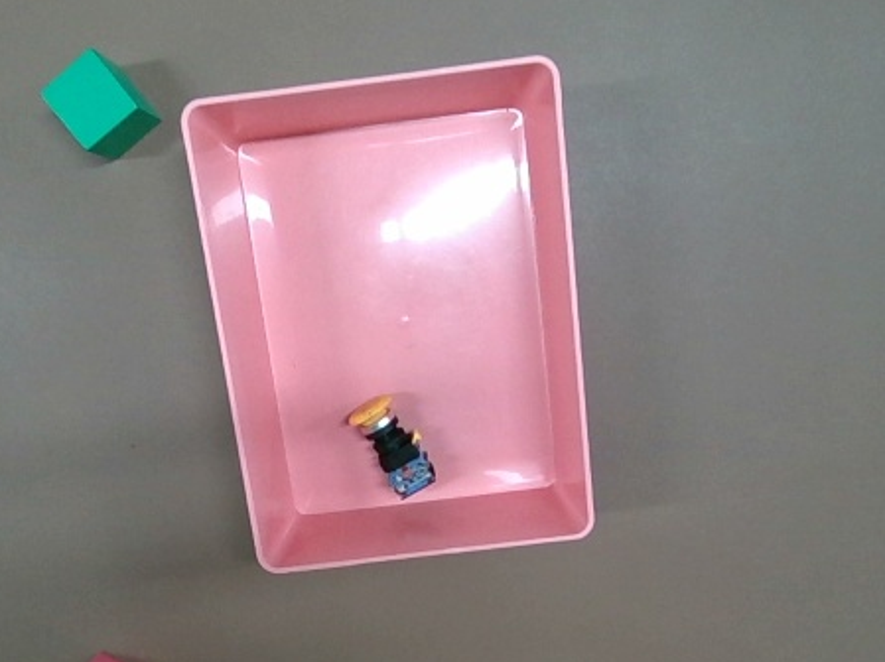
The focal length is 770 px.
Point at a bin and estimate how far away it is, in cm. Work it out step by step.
Position in the image: (369, 87)
Endpoints: (367, 80), (428, 555)
Span in pixels = sqrt((428 - 367)^2 + (555 - 80)^2) = 479 px
Physical span: about 32.5 cm
Depth = focal length * physical span / span in pixels = 770 * 32.5 / 479 = 52.2 cm
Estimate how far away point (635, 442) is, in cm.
62.8
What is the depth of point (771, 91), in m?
0.568
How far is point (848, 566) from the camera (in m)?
0.652
